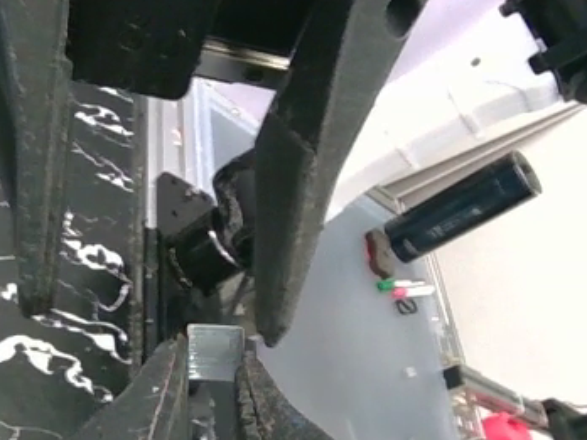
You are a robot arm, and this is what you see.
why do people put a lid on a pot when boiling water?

it traps the heat so the water boils faster.

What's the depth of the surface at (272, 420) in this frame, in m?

0.096

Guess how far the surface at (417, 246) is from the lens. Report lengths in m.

0.987

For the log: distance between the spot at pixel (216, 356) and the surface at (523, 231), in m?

2.342

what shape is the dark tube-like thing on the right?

a long cylinder

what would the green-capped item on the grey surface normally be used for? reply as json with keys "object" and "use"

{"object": "marker pen", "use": "writing or drawing"}

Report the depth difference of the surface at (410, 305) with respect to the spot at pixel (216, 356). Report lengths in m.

0.786

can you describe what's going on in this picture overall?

black gripper parts frame the view, with a small silvery block near the tips at the bottom. on the left is a black surface with white marble-like veins, and to the right is a grey surface with a dark cylinder, a couple of markers and some other small items. the view looks tilted, with a pale wall on the right.

